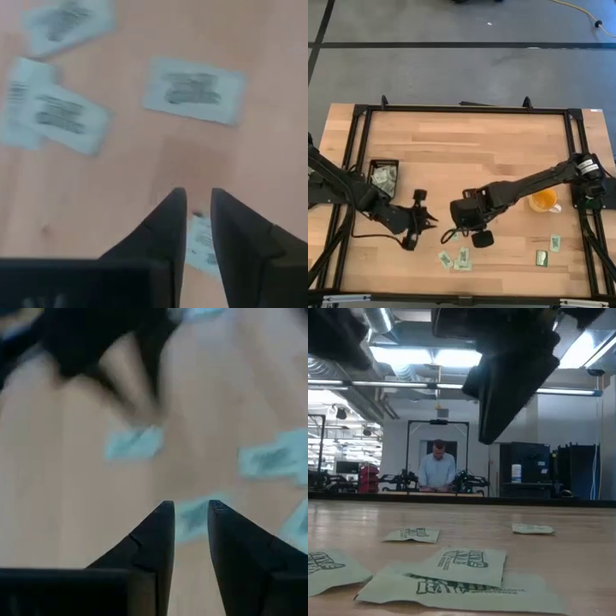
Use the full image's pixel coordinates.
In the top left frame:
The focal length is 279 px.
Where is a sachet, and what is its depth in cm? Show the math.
Location: (197, 244)
Endpoints: (193, 217), (203, 270)
Size in pixels = sqrt((203 - 193)^2 + (270 - 217)^2) = 54 px
Actual size: about 3.8 cm
Distance from the camera = focal length * actual size / size in pixels = 279 * 3.8 / 54 = 19.6 cm
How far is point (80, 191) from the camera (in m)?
0.19
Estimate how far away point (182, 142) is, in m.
0.18
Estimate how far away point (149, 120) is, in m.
0.19
